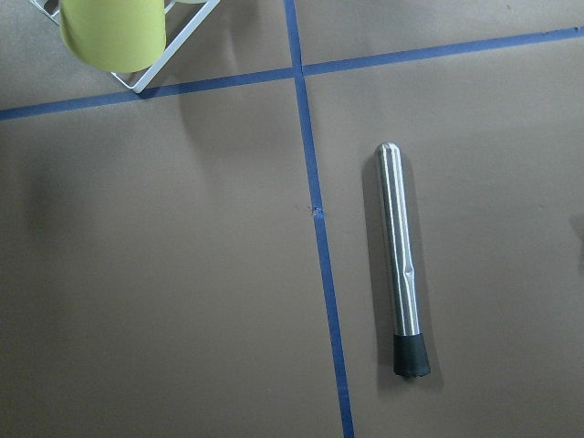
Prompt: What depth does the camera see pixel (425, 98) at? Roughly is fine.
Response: about 40 centimeters

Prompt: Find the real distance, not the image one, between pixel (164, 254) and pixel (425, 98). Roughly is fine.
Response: about 29 centimeters

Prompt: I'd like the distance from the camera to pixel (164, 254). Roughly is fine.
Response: about 40 centimeters

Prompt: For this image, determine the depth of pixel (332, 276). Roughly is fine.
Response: about 40 centimeters

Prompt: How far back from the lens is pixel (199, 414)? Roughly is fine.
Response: about 39 centimeters

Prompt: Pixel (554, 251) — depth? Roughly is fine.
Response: about 39 centimeters

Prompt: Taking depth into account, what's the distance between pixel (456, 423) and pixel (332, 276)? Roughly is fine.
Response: about 18 centimeters

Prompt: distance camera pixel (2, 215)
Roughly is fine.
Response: about 40 centimeters

